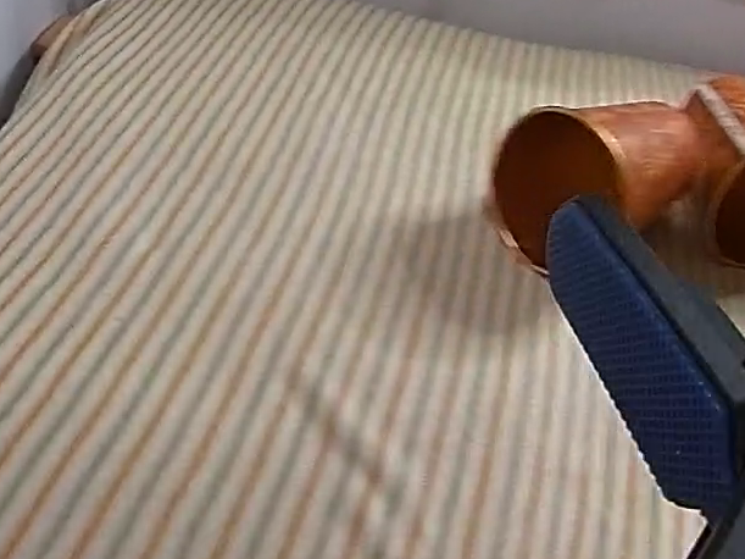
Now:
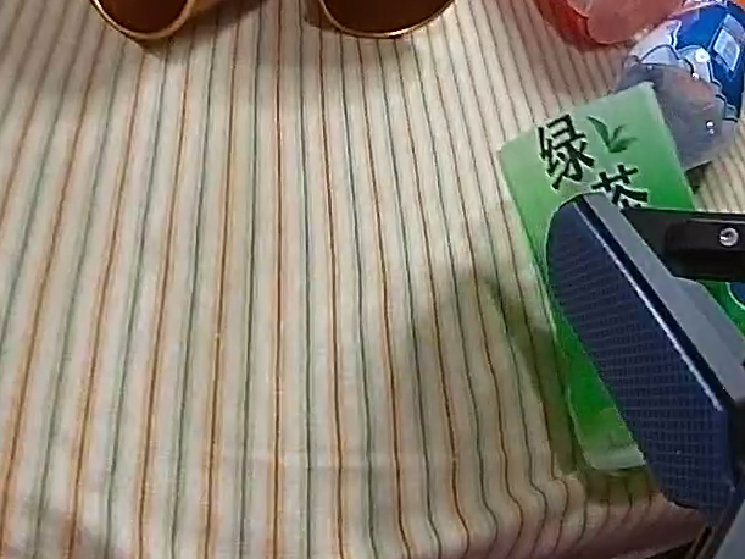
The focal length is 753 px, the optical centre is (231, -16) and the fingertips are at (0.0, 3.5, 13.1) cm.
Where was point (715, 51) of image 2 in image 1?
out of view
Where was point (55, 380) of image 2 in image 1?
out of view
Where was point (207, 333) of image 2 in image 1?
[617, 555]
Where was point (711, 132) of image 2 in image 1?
out of view
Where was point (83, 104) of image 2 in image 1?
[507, 343]
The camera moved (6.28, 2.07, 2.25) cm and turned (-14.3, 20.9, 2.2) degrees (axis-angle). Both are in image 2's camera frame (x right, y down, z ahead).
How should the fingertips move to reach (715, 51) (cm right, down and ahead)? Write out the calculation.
In image 1: out of view, so can't triangulate
Depth by eye ≈ 28.2 cm
Right of the camera ≈ 21.4 cm
Down from the camera ≈ 3.0 cm
From the fingertips = (right, down, depth) - fingertips = (21.4, 3.0, 28.2) - (0.0, 3.5, 13.1) = (21.4, -0.5, 15.1) cm
Would closing now pinch that exact spot? no
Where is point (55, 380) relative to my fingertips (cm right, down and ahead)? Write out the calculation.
In image 1: out of view, so can't triangulate
Depth by eye ≈ 19.0 cm
Right of the camera ≈ -5.0 cm
Down from the camera ≈ 11.3 cm
From the fingertips = (right, down, depth) - fingertips = (-5.0, 11.3, 19.0) - (0.0, 3.5, 13.1) = (-5.0, 7.8, 5.9) cm
Would closing now pinch that exact spot? no
